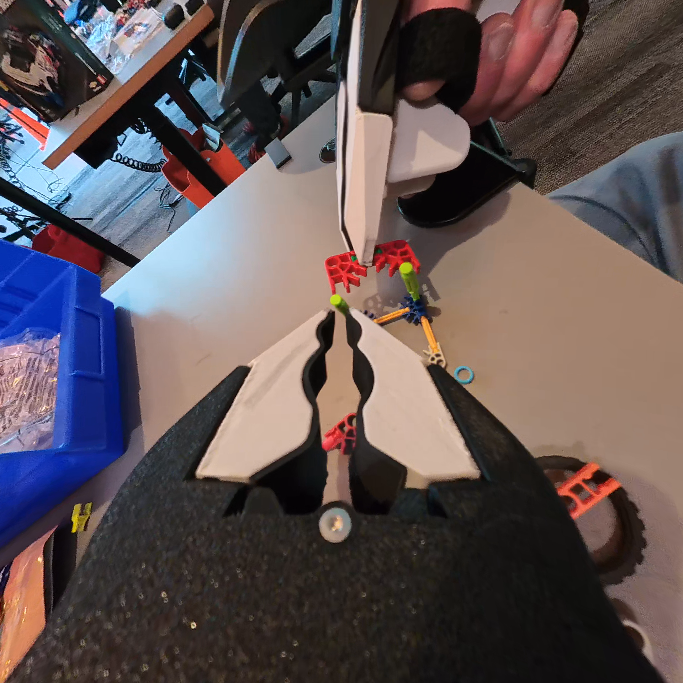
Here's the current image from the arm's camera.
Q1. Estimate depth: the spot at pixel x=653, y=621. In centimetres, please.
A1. about 10.0 centimetres

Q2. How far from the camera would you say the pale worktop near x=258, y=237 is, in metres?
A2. about 0.268 metres

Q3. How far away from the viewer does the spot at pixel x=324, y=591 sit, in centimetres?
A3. about 4.3 centimetres

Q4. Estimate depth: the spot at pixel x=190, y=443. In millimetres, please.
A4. about 70 millimetres

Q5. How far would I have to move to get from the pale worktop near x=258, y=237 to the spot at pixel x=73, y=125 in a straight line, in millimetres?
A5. about 1293 millimetres

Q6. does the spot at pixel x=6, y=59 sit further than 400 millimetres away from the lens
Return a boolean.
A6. true

